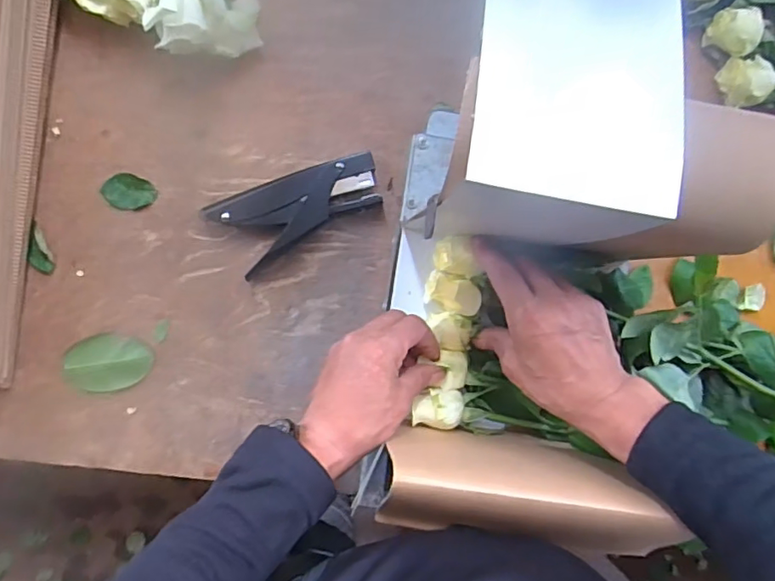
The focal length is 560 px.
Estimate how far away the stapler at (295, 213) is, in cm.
50.6
